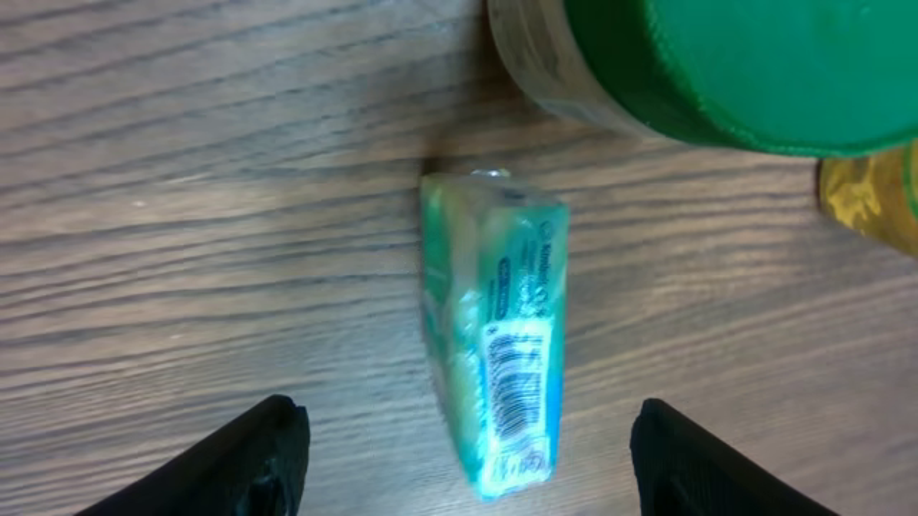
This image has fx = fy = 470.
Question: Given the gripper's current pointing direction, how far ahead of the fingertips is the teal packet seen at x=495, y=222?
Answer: around 1.9 cm

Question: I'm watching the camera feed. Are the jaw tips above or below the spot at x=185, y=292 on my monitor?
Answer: below

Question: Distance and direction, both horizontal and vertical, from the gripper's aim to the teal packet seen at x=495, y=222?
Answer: right 0.8 cm, up 3.7 cm

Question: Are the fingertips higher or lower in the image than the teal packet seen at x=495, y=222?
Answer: lower

